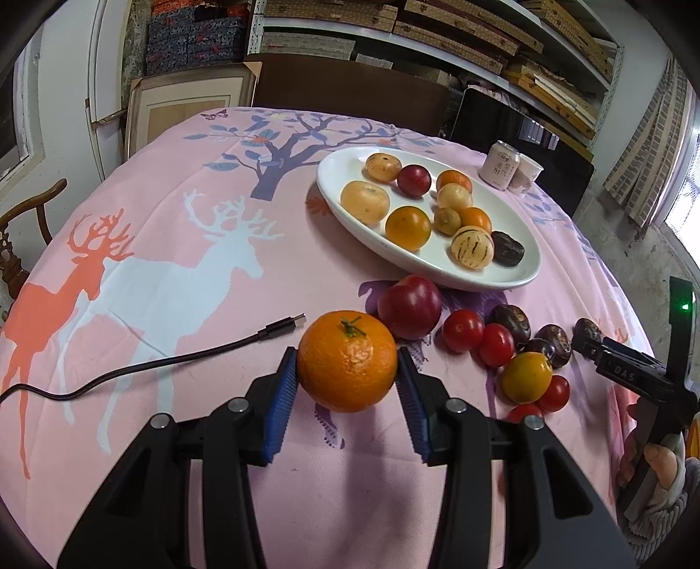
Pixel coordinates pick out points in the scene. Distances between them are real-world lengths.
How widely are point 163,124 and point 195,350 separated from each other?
1256mm

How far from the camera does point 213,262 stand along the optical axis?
0.595ft

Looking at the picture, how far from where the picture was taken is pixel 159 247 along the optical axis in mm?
174

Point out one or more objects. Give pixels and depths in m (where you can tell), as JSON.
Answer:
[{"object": "wooden chair", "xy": [41, 218]}, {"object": "orange mandarin", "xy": [347, 361], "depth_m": 0.099}, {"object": "white oval plate", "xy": [481, 279]}, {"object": "dark red plum", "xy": [409, 313], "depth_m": 0.152}, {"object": "black USB cable", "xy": [144, 365]}]

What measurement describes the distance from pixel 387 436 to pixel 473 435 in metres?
0.08

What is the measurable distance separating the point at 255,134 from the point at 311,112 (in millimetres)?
205

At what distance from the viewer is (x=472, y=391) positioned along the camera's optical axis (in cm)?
15.8

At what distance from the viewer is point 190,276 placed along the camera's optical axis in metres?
0.17

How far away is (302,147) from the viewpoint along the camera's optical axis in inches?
13.60

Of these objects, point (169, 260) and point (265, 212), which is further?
point (265, 212)

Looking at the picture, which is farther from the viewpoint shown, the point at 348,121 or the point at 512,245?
the point at 348,121

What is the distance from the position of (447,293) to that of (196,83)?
124.9 cm

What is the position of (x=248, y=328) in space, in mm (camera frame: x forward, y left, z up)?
(156, 60, -25)

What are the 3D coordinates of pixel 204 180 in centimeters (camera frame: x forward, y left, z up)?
(24.9, 15.4, 11.9)

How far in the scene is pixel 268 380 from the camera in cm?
9.3

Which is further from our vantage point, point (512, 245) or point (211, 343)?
point (512, 245)

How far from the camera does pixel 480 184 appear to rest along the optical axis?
1.079 ft

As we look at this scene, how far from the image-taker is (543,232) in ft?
1.21
